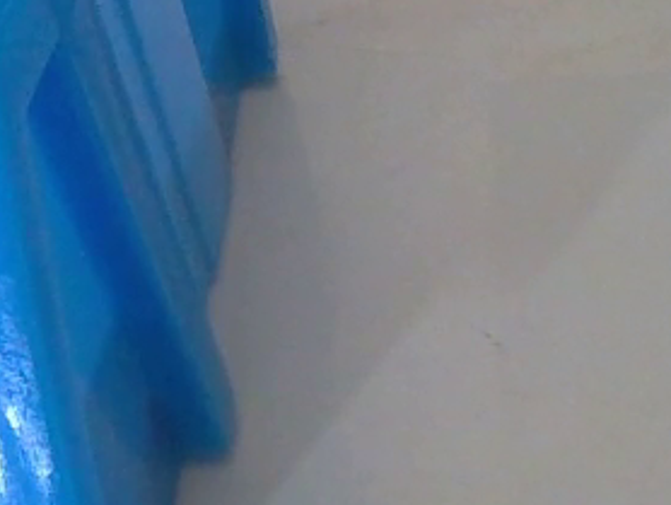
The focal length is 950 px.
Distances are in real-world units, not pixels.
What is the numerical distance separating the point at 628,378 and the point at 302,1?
0.617 feet

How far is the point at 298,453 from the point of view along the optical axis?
0.20 metres

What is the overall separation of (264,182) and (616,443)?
0.12 m

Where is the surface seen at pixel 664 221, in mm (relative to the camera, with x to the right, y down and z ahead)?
(83, -8, 233)

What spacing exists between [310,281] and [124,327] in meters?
0.07

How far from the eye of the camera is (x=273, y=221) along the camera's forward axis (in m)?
0.26

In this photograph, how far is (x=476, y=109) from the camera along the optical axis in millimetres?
276

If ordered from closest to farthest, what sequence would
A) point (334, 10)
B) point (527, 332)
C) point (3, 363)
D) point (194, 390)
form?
point (3, 363) < point (194, 390) < point (527, 332) < point (334, 10)

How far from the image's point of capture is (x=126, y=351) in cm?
17.1

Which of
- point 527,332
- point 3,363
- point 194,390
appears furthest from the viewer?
point 527,332

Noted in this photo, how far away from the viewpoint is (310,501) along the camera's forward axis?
191mm

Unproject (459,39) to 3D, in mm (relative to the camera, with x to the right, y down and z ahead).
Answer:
(40, -66, 303)

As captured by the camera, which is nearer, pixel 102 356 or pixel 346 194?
pixel 102 356

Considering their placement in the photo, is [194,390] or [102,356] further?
[194,390]

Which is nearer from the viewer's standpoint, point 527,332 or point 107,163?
point 107,163

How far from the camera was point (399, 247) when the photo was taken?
240 mm

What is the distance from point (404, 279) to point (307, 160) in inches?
2.18

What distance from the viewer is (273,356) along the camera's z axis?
0.22m

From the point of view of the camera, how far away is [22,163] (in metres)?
0.11

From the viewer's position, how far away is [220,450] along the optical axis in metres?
0.20

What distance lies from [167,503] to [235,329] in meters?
0.05

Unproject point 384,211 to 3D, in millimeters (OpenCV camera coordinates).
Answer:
(13, -10, 251)

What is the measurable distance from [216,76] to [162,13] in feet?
0.23
